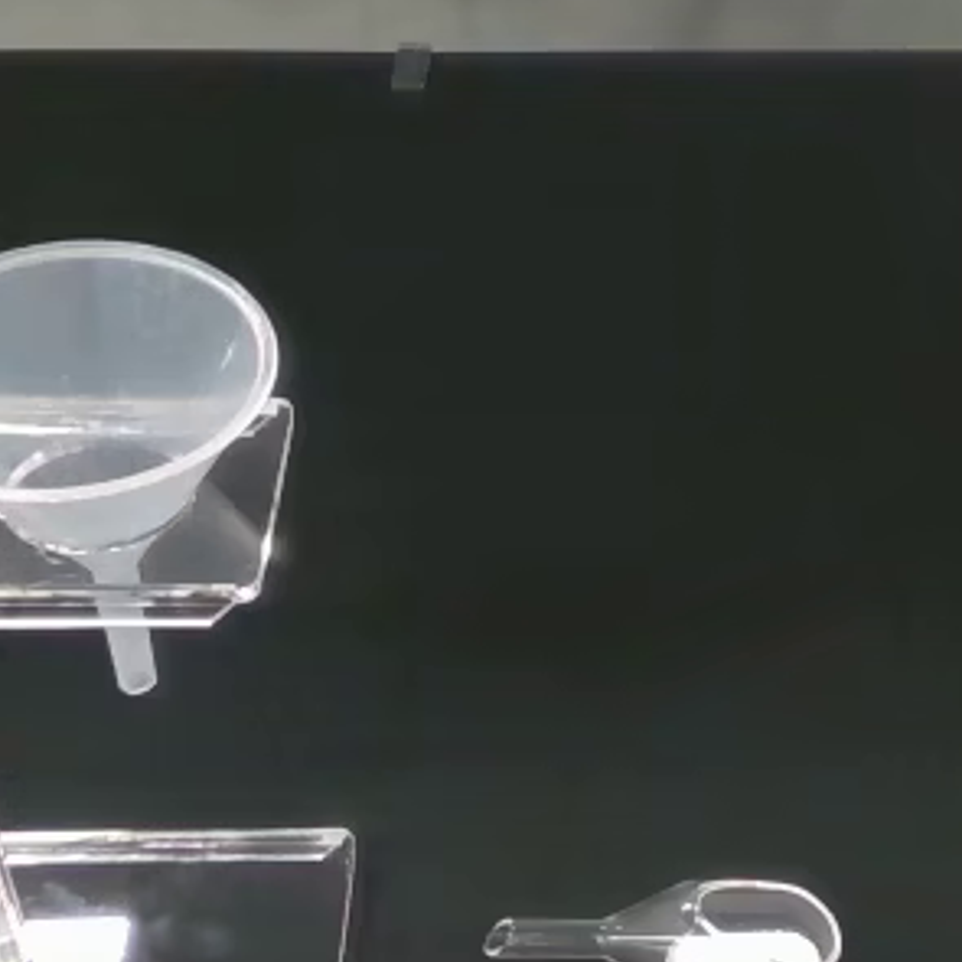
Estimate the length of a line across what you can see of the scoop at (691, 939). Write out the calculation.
Actual size ≈ 10.6 cm
Opposite edges: (487, 939), (839, 939)
Size in the image = 839 − 487 = 352 px
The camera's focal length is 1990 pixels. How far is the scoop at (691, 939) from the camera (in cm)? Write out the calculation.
Depth = focal length × actual size / size in the image = 1990 × 10.6 / 352 = 59.9 cm
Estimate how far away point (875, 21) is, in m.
1.396
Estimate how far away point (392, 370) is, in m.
0.830
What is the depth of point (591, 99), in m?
1.007
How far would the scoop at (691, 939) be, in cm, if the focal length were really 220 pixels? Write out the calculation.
Depth = focal length × actual size / size in the image = 220 × 10.6 / 352 = 6.6 cm
